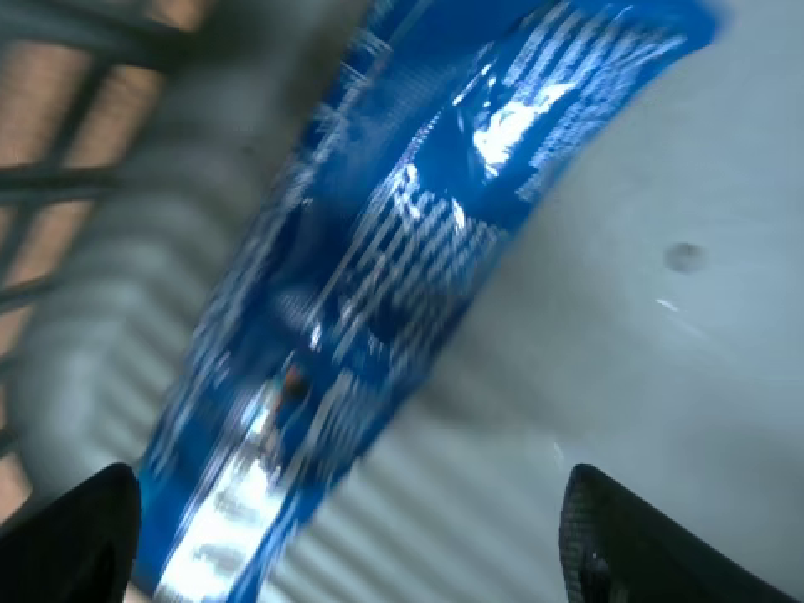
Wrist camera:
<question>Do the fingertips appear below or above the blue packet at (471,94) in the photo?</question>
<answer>below</answer>
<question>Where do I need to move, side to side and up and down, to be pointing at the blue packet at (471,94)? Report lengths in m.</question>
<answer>right 0.029 / up 0.061</answer>
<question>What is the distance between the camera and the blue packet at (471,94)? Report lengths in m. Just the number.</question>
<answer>0.118</answer>
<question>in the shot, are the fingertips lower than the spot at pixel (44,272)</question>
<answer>yes</answer>
